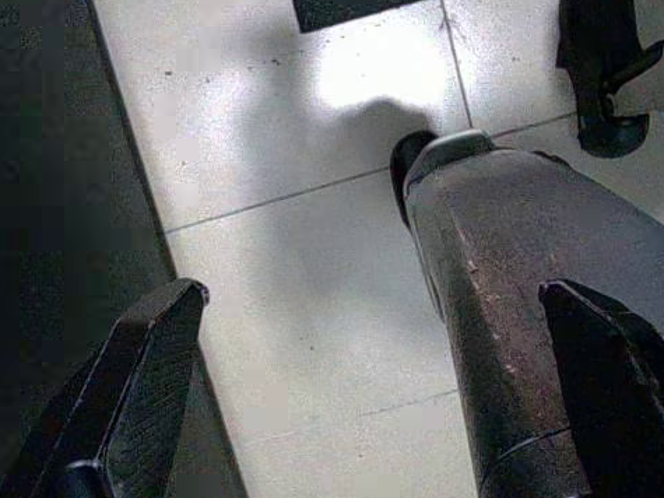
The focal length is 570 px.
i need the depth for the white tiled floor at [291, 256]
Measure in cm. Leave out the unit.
64.9
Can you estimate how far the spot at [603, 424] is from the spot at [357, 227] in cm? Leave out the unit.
55.0
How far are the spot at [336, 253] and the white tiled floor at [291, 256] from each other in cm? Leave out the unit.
5.1
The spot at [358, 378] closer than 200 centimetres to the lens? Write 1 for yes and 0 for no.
1
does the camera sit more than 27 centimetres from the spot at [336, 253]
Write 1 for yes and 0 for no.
1
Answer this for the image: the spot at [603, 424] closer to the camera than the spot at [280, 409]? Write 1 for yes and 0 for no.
1
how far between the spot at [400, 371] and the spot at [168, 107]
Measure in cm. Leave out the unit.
40.2
